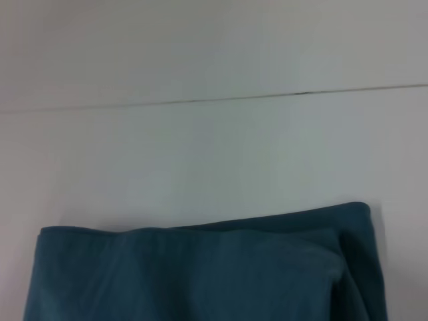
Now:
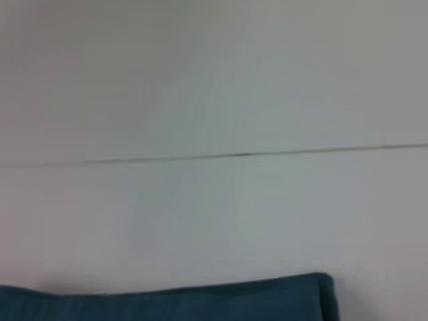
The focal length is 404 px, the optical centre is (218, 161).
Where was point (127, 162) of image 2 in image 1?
[191, 101]
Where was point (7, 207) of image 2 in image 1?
[85, 143]
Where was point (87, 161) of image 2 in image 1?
[154, 100]
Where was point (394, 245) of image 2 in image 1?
out of view
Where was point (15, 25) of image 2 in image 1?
out of view
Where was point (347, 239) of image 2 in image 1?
[410, 173]
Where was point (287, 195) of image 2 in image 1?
[350, 131]
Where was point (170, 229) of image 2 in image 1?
[235, 164]
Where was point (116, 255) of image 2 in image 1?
[186, 186]
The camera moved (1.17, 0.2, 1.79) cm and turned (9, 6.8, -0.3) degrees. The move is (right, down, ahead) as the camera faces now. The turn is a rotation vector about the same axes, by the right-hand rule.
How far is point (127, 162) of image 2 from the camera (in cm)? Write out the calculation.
Same point in image 1: (191, 101)
Lens distortion: small
Without the rotation = (191, 101) rotated by (-9, -6.8, 0.3) degrees = (143, 164)
Parallax in x = 143 - 127 = 16 px
Pixels from centre = 143 - 218 = -75 px
Depth = (focal length * move right - pixels from centre * move ahead) / parallax = (404 * 1.17 - (-75) * 1.79) / 16 = (472.68 - (-134.25)) / 16 = 606.93 / 16 = 37.9 cm
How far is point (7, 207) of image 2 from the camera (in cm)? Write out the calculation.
Same point in image 1: (85, 143)
Lens distortion: small
Without the rotation = (85, 143) rotated by (-9, -6.8, 0.3) degrees = (28, 207)
Parallax in x = 28 - 7 = 21 px
Pixels from centre = 28 - 218 = -190 px
Depth = (focal length * move right - pixels from centre * move ahead) / parallax = (404 * 1.17 - (-190) * 1.79) / 21 = (472.68 - (-340.1)) / 21 = 812.78 / 21 = 38.7 cm
